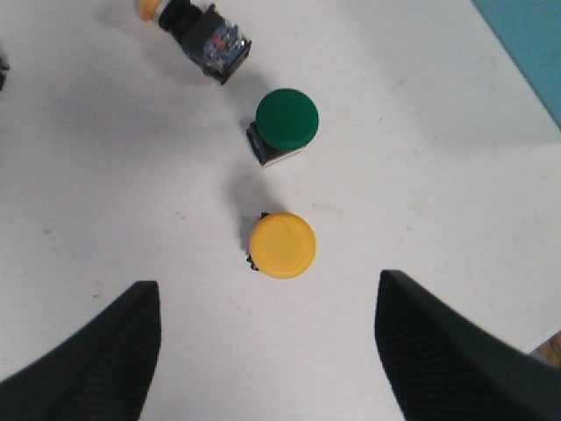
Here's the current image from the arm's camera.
Out of the spot at (491, 139) and the spot at (260, 225), the one further from the camera is the spot at (491, 139).
